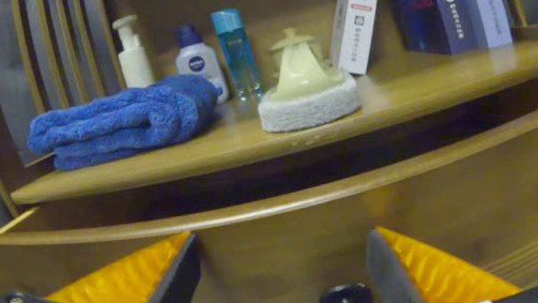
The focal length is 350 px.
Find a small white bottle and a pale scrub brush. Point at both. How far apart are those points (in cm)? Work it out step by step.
Small white bottle: pixel (198, 61), depth ≈ 49.9 cm
Pale scrub brush: pixel (306, 89), depth ≈ 23.3 cm
Difference across the image ≈ 15.1 cm
Depth difference = 49.9 − 23.3 = 26.6 cm
Distance = √(difference across the image² + depth difference²) = √(15.1² + 26.6²) = 30.6 cm
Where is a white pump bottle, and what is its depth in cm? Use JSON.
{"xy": [133, 52], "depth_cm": 48.7}
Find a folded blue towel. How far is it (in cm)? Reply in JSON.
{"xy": [123, 123], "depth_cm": 27.1}
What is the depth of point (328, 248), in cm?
14.4
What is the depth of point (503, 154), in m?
0.139
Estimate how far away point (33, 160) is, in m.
0.291
